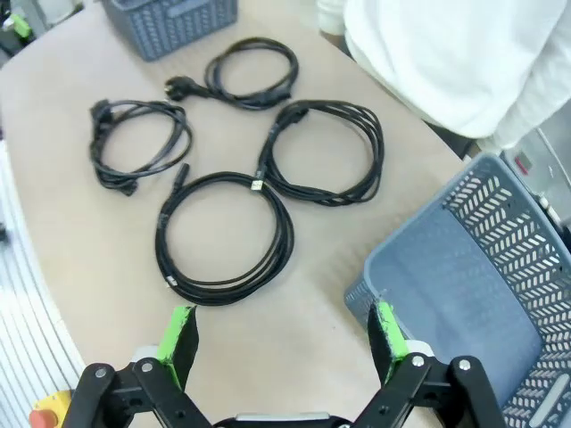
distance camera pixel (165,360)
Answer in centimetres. 10.0
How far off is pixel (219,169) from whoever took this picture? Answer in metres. 0.420
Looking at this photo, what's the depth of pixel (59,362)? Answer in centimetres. 43.5
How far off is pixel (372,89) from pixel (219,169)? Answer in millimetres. 282
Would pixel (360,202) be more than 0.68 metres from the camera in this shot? no
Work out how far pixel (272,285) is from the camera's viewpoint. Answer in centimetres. 36.9
